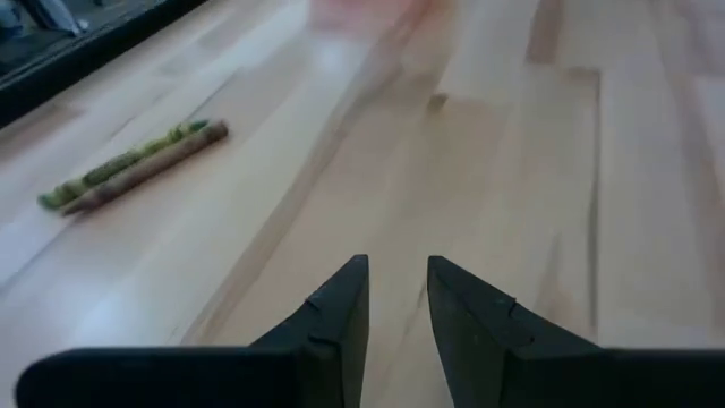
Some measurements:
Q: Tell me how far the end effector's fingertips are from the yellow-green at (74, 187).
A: 178 mm, roughly.
